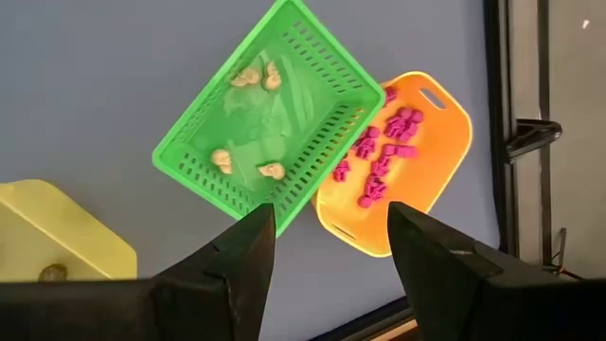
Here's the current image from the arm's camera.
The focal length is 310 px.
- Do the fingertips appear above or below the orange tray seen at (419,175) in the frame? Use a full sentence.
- In the frame, the fingertips are below the orange tray seen at (419,175).
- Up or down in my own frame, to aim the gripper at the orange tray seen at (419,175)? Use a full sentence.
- In gripper coordinates, pointing straight at the orange tray seen at (419,175) requires the gripper to move down.
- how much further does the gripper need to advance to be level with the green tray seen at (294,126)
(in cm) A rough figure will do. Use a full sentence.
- The remaining forward travel before the fingers are even with the green tray seen at (294,126) is 19 centimeters.
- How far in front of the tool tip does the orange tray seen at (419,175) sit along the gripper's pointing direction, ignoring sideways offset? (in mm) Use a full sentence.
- The axial distance from the jaws to the orange tray seen at (419,175) is 194 millimeters.
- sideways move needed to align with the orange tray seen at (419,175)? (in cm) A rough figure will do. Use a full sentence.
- The lateral shift required before the jaws line up with the orange tray seen at (419,175) is 11 centimeters right.
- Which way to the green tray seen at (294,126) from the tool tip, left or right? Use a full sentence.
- With the gripper as reference, the green tray seen at (294,126) sits to the left.
